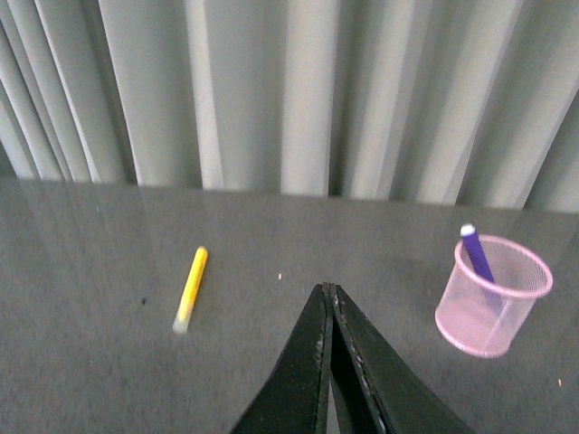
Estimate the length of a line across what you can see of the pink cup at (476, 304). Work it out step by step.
Real span ≈ 12.7 cm
Edges: (450, 342), (519, 245)
Span in the image = √((519 - 450)² + (342 - 245)²) = 119 px
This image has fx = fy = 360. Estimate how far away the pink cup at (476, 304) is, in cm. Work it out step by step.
Depth = focal length × real span / span in the image = 360 × 12.7 / 119 = 38.4 cm
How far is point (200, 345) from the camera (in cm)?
37.5
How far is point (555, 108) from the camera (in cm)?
54.5
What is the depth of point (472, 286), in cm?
34.7
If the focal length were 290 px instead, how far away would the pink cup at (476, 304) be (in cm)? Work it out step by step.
Depth = focal length × real span / span in the image = 290 × 12.7 / 119 = 30.9 cm
